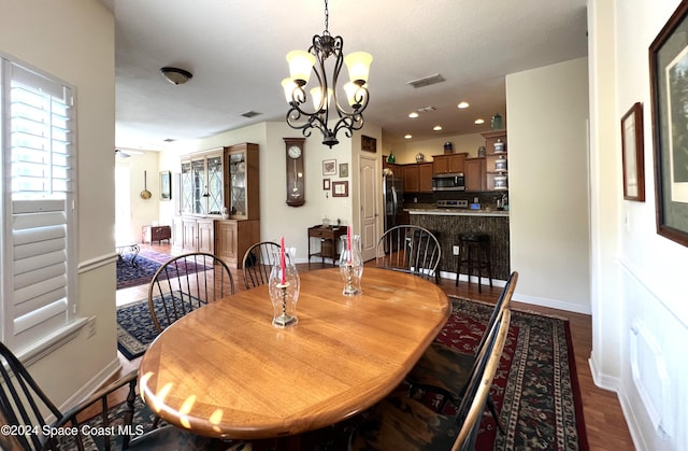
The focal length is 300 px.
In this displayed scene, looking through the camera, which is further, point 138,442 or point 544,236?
point 544,236

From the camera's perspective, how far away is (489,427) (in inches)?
64.5

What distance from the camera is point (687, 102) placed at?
36.5 inches

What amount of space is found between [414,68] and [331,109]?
190 centimetres

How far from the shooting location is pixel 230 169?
6.02 m

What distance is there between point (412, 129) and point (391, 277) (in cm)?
523

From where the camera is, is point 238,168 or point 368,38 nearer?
point 368,38

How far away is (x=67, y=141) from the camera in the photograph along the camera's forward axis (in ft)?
5.96

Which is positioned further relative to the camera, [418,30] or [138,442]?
[418,30]

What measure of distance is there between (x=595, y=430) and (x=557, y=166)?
2617 mm

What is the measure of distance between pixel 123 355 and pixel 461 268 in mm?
4031

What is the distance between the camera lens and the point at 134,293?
4.05 m

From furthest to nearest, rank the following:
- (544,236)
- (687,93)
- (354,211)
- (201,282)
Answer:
1. (354,211)
2. (201,282)
3. (544,236)
4. (687,93)

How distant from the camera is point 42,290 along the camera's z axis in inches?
65.5

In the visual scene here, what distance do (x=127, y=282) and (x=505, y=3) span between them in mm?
5658

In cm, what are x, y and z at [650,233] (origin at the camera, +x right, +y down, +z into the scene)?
(137, 3, 134)

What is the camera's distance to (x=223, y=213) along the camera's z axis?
5973mm

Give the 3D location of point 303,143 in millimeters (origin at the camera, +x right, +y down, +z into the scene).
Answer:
(-768, -1557, 5727)

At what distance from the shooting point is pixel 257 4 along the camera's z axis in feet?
7.39

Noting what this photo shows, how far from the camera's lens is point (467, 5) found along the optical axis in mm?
2299

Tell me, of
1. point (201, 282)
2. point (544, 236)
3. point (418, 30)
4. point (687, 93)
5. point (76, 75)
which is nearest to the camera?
point (687, 93)

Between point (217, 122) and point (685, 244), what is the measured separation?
20.0 feet

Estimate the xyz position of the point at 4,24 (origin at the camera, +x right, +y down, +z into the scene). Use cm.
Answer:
(-167, -99, 148)
